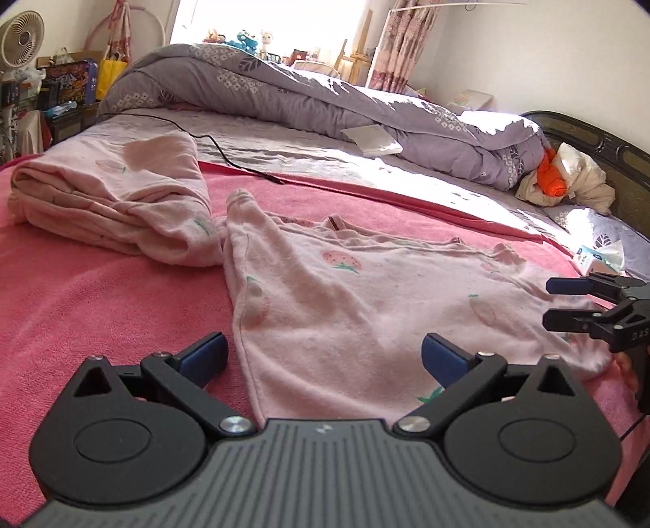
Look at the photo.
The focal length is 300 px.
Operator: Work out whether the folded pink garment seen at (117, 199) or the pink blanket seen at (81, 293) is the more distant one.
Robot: the folded pink garment
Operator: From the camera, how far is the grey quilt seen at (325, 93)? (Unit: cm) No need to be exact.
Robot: 85 cm
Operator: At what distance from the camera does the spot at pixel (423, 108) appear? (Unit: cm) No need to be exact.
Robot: 96 cm
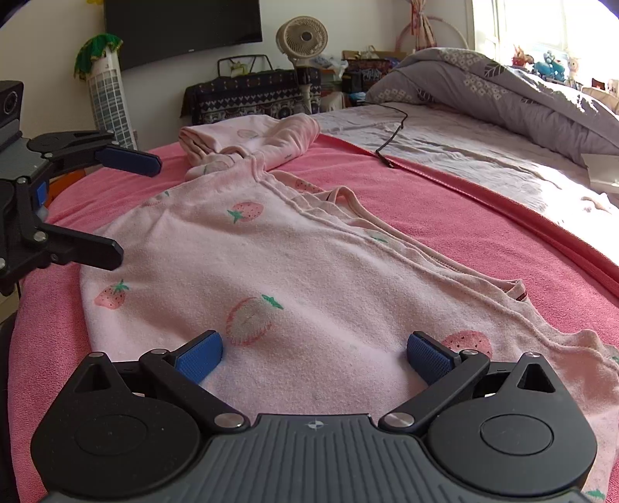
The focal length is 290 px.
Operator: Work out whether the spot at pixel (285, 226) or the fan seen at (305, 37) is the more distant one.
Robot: the fan seen at (305, 37)
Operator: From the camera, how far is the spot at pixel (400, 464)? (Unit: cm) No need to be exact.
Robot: 4 cm
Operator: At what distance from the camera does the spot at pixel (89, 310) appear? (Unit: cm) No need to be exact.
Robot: 16 cm
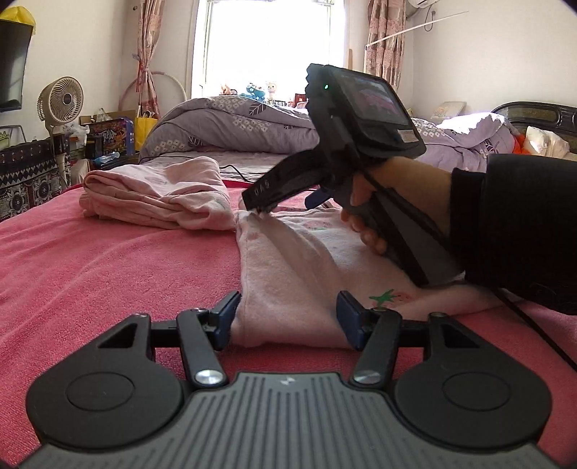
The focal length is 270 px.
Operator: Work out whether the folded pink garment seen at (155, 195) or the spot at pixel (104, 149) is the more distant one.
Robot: the spot at pixel (104, 149)
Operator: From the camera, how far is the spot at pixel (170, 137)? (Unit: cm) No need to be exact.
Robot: 92 cm
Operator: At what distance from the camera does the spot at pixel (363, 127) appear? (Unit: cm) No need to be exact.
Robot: 15 cm
